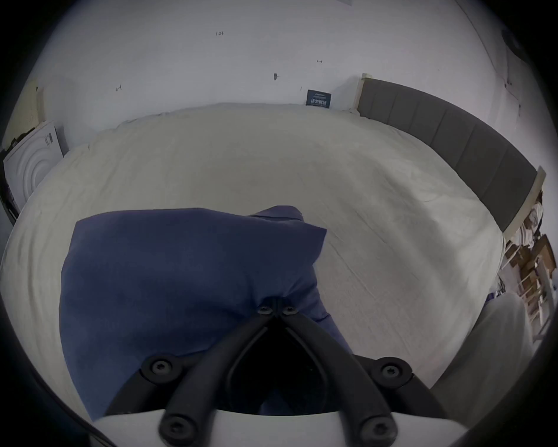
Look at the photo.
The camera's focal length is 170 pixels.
Find the distance between the spot at pixel <244, 94> and the camera. Roughly is fine.
80 centimeters
Looking at this photo, what's the depth of the folded blue shirt near <179, 273>? Roughly is fine.
11 centimeters
Let me know the depth of the spot at pixel <274, 271>. Roughly is fine.
12 centimeters
What's the z-distance of the spot at pixel <330, 121> from the camera? Roughly is fine.
55 centimeters
In this picture, how far from the camera is the spot at pixel <303, 178>? Roughly is fine.
24 centimeters
How far into the scene is the spot at pixel <211, 311>, counting from the camera? Roughly is fine.
10 centimeters
Pick the farther one: the spot at pixel <333, 138> or the spot at pixel <201, 222>.
the spot at pixel <333, 138>
Quick check: how far is the spot at pixel <211, 311> from the folded blue shirt near <179, 273>? Roughly is fine.
4 centimeters
